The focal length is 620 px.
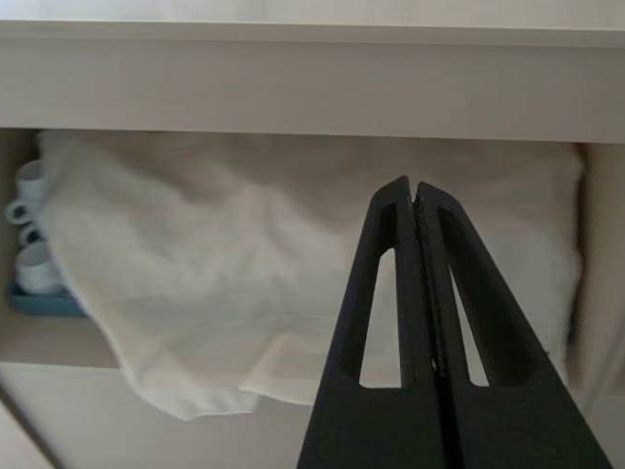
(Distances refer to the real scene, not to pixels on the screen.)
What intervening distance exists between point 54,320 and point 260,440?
1.136ft

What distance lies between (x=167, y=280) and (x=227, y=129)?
1.107 feet

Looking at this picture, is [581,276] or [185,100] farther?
[581,276]

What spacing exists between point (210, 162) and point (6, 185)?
31.5 cm

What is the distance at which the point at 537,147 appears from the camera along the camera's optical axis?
76.2 cm

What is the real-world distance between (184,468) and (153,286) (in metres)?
0.382

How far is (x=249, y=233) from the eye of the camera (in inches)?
30.49

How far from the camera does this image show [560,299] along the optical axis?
2.486 feet

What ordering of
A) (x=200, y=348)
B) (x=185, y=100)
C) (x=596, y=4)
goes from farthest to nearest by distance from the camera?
(x=200, y=348) > (x=185, y=100) > (x=596, y=4)

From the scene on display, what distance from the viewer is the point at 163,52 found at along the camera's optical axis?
49.8 cm

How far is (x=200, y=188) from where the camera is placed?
0.806m

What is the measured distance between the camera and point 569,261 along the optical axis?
0.747 metres

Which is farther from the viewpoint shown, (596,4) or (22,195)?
(22,195)

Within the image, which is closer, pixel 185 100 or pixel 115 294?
pixel 185 100

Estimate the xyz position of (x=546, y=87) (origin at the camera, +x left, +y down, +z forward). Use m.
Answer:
(-0.184, -0.116, 0.471)

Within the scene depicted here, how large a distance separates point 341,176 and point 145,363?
1.174 feet

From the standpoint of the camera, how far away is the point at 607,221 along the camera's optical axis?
0.682m

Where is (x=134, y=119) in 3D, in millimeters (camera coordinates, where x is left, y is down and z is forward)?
(153, -100, 550)

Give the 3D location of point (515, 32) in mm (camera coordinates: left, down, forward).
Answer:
(-149, -148, 442)

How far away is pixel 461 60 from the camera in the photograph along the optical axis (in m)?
0.465

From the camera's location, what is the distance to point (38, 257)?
2.916ft

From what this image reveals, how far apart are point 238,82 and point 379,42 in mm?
121

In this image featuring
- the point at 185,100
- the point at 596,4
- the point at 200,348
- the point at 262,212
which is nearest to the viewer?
the point at 596,4
